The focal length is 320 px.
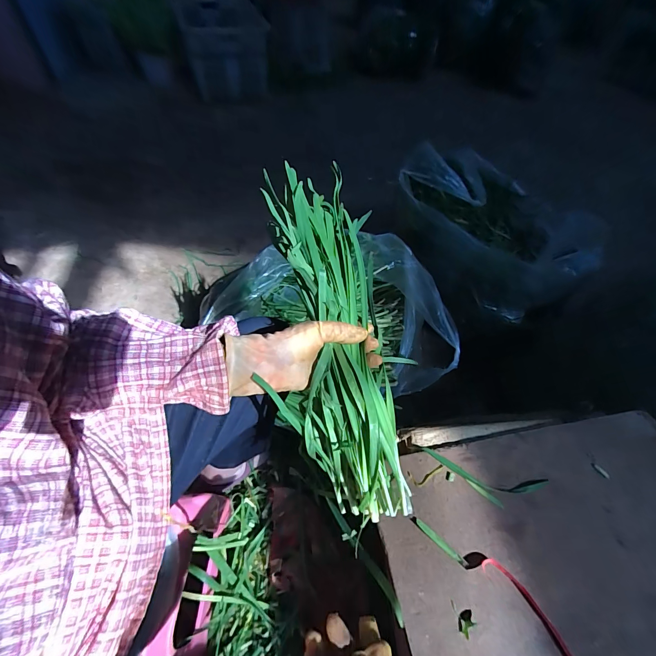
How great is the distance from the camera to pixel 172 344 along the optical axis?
33.7cm

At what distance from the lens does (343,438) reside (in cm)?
35.0

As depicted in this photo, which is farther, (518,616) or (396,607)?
(518,616)

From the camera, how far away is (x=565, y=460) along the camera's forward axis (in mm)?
461

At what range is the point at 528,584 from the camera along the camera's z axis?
37.1 centimetres

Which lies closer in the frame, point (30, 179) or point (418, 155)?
point (418, 155)

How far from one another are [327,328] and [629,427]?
500 millimetres

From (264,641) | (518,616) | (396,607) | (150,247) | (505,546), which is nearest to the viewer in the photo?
(396,607)

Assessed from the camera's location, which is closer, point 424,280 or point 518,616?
point 518,616

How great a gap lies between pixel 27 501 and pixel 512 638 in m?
0.466

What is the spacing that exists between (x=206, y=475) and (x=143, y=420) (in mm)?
301

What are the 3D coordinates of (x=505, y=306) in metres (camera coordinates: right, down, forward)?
(0.433, -0.053, 0.794)

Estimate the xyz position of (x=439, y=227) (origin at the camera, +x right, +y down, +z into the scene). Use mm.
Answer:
(268, -242, 782)

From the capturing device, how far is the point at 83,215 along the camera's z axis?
134.4cm

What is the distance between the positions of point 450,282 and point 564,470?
1.600ft

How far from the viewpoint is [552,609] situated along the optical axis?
1.176 feet

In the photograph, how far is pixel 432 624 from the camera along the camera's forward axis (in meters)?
0.348

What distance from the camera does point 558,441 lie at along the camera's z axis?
47.9 centimetres

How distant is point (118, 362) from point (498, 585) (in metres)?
0.480

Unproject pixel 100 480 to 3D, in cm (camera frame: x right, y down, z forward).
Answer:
(-23.2, 15.6, 33.2)

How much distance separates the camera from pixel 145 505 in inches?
13.29

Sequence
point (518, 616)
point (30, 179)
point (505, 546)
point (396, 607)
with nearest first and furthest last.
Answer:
point (396, 607), point (518, 616), point (505, 546), point (30, 179)

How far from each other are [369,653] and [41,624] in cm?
25.6
